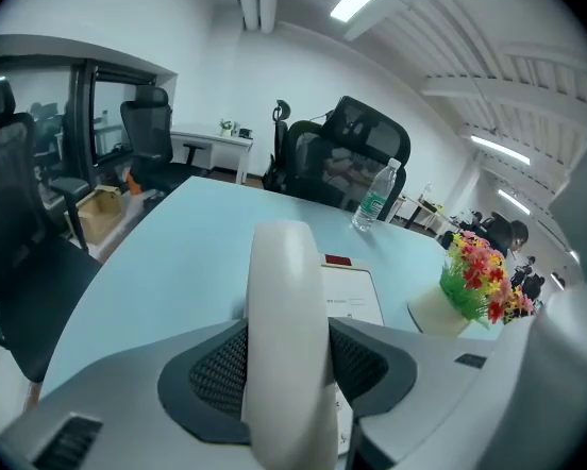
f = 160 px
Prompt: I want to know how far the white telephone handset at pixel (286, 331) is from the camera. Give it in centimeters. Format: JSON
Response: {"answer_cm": 9.0}

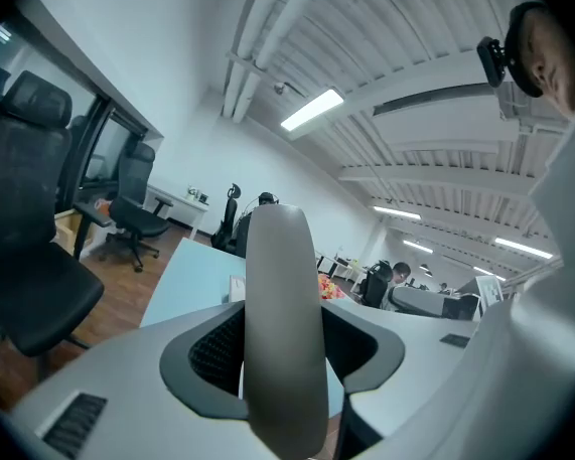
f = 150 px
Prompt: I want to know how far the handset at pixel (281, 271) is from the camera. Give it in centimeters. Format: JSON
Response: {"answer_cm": 10.0}

